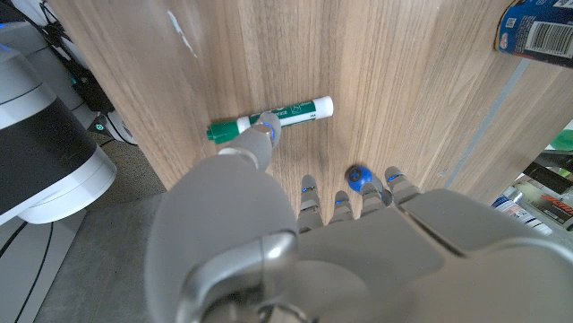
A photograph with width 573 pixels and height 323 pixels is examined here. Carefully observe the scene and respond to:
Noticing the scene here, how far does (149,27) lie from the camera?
0.435 feet

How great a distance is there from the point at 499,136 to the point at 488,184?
0.577ft

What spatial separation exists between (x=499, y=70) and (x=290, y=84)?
0.284 m

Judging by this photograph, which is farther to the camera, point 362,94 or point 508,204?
point 508,204

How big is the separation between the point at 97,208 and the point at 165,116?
147.6 centimetres

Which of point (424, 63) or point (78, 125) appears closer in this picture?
point (424, 63)

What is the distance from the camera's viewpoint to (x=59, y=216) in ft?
1.152

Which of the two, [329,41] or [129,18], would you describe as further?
[329,41]

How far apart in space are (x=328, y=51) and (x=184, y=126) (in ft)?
0.465

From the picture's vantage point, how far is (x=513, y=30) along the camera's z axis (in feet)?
0.671

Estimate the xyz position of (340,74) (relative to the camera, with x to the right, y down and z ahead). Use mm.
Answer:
(52, -87, 193)

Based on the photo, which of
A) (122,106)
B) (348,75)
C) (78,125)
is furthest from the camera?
(78,125)

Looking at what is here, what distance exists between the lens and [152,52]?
141 millimetres

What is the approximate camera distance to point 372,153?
0.915ft

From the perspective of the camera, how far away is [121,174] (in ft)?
3.610

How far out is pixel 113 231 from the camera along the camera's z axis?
1.092 meters

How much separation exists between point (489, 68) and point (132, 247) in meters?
1.398

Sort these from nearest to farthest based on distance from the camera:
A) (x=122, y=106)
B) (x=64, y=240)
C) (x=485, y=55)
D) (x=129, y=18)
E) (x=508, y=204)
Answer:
1. (x=129, y=18)
2. (x=122, y=106)
3. (x=485, y=55)
4. (x=508, y=204)
5. (x=64, y=240)

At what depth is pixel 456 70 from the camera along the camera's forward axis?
23.5 cm

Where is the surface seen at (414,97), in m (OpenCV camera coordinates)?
(0.154, -0.082, 0.240)

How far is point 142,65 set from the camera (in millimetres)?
143

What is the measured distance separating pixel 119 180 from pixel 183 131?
127.4cm

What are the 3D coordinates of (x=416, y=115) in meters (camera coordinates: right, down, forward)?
(0.170, -0.067, 0.260)
